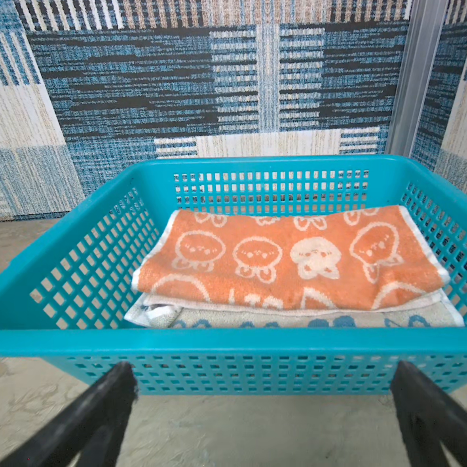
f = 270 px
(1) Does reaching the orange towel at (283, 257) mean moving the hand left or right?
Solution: right
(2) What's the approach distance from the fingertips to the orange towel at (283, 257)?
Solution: 16.9 cm
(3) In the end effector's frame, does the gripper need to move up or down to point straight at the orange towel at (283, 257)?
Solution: down
